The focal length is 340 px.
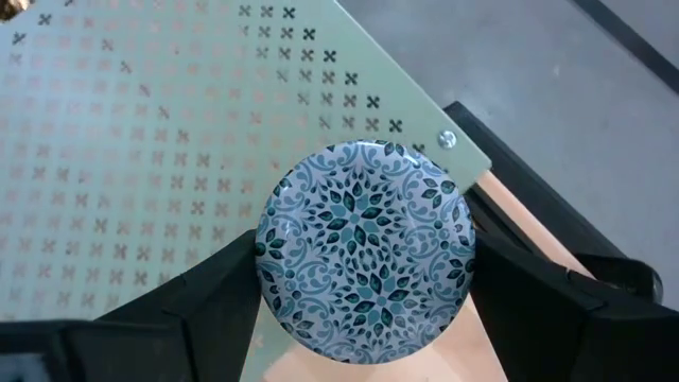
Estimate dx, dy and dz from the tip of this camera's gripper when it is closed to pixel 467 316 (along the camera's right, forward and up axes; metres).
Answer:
(0.097, 0.174, -0.087)

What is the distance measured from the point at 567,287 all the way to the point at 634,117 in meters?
1.448

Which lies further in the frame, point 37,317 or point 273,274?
point 37,317

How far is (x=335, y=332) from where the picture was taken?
0.095 meters

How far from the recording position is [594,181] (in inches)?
43.70

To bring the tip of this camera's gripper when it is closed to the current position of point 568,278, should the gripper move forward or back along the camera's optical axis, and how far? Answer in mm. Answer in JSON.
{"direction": "back", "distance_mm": 36}

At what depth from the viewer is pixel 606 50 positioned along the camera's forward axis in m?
1.174

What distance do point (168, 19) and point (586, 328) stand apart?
215 mm

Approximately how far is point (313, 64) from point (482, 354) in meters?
0.259

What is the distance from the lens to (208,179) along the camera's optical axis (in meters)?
0.178

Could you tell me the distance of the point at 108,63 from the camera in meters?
0.183

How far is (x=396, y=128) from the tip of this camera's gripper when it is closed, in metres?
0.081

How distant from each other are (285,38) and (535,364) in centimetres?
17.2

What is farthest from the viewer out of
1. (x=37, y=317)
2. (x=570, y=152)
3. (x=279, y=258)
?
(x=570, y=152)

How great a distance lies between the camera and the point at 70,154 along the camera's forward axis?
179 millimetres

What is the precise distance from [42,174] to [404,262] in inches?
7.56

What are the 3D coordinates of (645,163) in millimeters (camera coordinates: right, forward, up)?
(1006, 1114, 81)

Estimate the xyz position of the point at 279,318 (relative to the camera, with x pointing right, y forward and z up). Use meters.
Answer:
(-0.016, 0.096, -0.036)

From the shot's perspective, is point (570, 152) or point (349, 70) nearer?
point (349, 70)

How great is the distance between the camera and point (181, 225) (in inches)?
6.93

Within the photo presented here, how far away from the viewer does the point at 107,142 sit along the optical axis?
17.8 cm

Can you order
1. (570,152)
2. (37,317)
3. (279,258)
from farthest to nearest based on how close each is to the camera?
(570,152)
(37,317)
(279,258)

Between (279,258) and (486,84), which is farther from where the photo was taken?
(486,84)

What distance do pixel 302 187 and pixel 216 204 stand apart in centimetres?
9.7

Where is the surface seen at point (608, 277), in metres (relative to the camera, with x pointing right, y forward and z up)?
(0.219, 0.276, -0.071)

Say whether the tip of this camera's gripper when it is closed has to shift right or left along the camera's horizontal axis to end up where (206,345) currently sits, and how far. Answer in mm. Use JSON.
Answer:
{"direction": "left", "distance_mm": 36}

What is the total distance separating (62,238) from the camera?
0.175m
